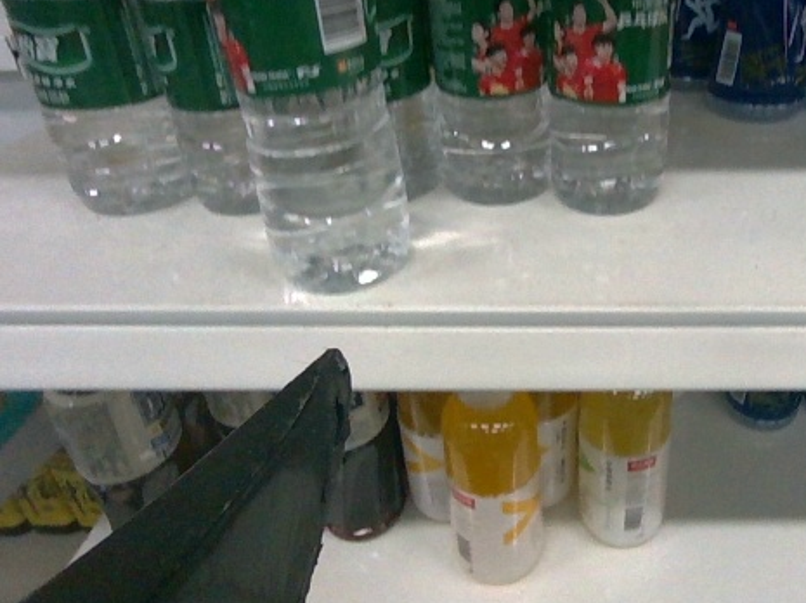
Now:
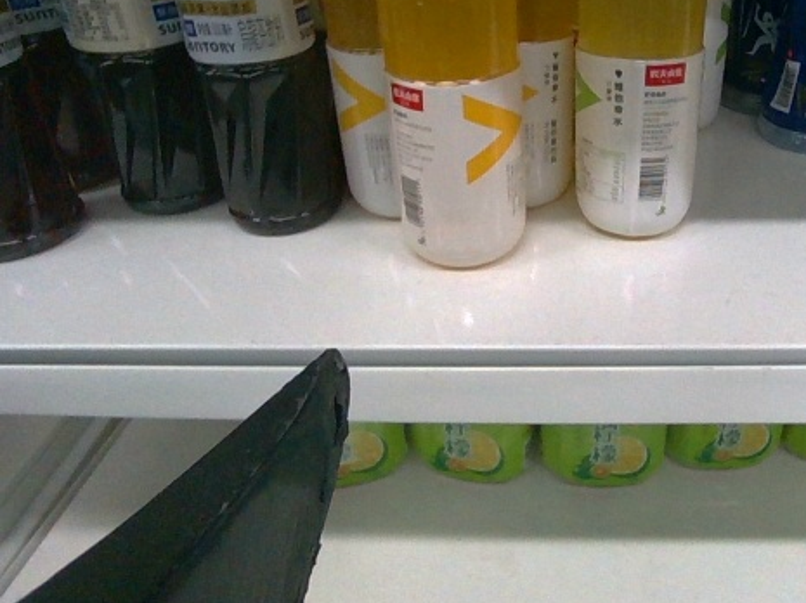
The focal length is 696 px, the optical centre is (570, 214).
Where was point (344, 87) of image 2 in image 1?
[413, 455]
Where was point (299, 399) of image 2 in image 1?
on the gripper
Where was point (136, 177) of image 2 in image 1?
hidden
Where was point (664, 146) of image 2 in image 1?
[645, 501]
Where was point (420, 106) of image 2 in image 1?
[473, 508]
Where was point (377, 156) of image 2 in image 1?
[436, 495]
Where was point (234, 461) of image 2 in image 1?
on the gripper
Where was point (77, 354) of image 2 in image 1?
out of view
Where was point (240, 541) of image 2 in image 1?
on the gripper
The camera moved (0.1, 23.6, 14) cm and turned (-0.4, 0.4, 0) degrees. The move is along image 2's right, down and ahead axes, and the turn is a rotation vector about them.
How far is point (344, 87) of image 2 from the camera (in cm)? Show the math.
In image 1: (413, 455)
Lens distortion: small
Without the rotation = (413, 455) rotated by (0.4, -0.4, 0) degrees = (408, 450)
Shift in y = 450 - 87 = 363 px
Pixels from centre = 450 - 214 = 236 px
Depth = (focal length * move down - pixels from centre * move ahead) / shift = (696 * 23.6 - 236 * 14) / 363 = (16425.6 - 3304) / 363 = 13121.6 / 363 = 36.1 cm
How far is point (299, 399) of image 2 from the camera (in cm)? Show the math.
In image 1: it moves with the camera, so can't triangulate
Estimated depth ~ 8.6 cm
